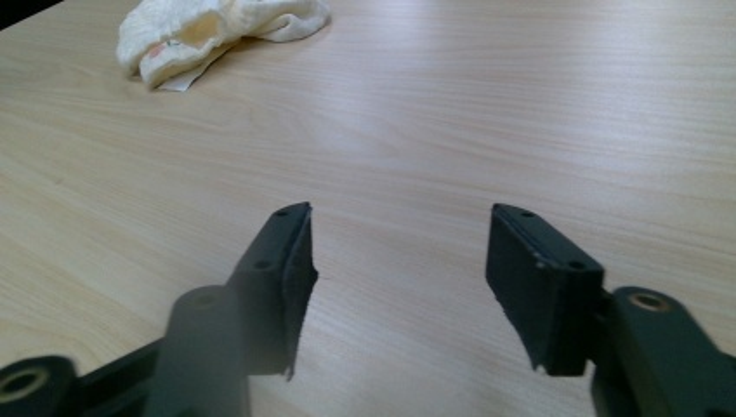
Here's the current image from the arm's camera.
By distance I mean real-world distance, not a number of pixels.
**So how far is the spot at pixel 375,369 from the spot at pixel 650,341? No need to be exact.**
about 0.10 meters

**Find the cloth and give the pixel.**
209,30

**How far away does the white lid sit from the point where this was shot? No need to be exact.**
This photo doesn't show any white lid.

